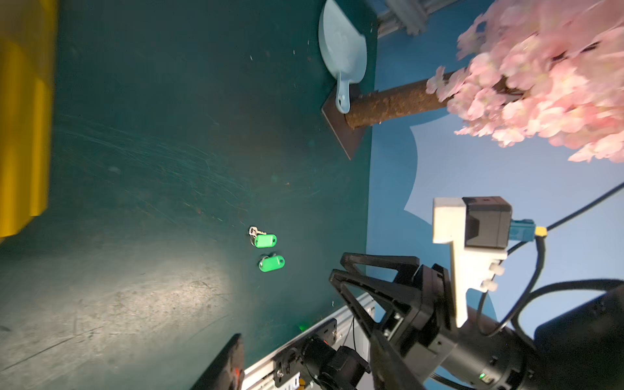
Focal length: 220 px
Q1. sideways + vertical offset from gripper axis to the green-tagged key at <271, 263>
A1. left by 6.9 centimetres, down by 18.8 centimetres

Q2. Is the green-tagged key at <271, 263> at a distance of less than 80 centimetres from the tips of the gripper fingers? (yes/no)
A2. yes

